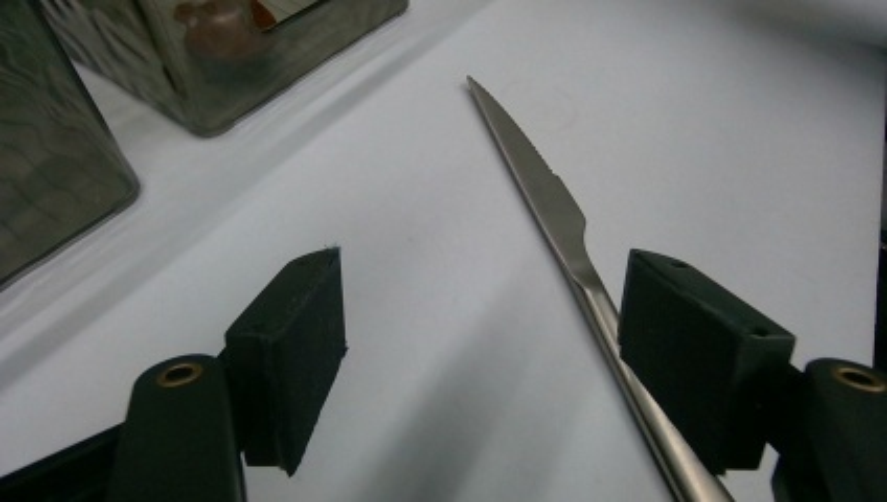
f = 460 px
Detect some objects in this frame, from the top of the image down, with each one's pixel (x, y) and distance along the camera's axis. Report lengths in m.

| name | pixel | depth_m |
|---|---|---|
| gray translucent plastic container | [203, 65] | 0.169 |
| gray translucent plastic container | [63, 172] | 0.142 |
| silver metal knife | [561, 220] | 0.186 |

